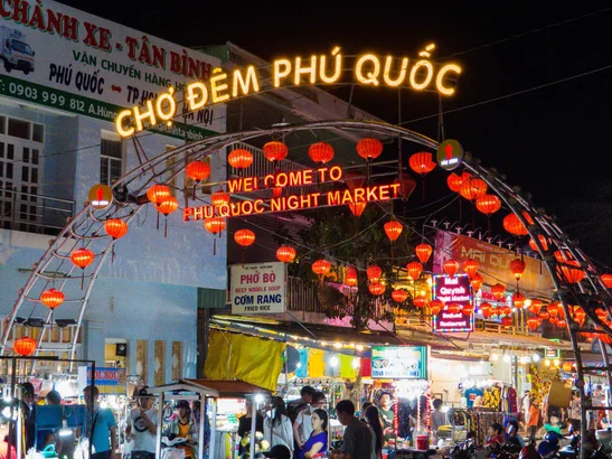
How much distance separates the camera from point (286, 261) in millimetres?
23153

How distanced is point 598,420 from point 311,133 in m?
14.7

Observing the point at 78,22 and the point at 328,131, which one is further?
the point at 328,131

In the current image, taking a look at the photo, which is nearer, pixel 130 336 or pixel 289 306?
pixel 130 336

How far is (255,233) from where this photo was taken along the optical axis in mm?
28927

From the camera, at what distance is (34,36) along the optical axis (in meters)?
20.5

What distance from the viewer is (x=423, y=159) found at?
57.3ft

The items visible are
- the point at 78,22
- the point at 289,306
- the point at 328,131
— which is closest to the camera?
the point at 78,22

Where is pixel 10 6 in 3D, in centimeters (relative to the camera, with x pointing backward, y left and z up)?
(-2004, 658, 497)

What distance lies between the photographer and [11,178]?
68.1ft

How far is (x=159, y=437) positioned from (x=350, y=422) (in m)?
2.67

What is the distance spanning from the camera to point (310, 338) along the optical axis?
24.5 metres

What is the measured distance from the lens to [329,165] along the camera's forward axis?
33.9 meters

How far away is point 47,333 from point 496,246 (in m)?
20.2

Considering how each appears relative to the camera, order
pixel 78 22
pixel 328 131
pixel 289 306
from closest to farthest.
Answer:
pixel 78 22 → pixel 289 306 → pixel 328 131

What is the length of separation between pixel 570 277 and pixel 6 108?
42.4ft

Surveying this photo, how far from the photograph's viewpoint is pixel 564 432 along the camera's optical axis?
87.4 ft

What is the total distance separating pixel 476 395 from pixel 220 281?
14.1 metres

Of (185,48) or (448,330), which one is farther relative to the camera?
(448,330)

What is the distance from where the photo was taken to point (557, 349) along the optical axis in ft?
131

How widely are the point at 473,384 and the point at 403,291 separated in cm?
928

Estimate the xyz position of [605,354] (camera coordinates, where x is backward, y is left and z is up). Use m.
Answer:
(-20.02, -6.71, -2.79)

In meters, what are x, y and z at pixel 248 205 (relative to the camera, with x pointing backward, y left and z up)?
(-18.84, 1.20, 0.50)
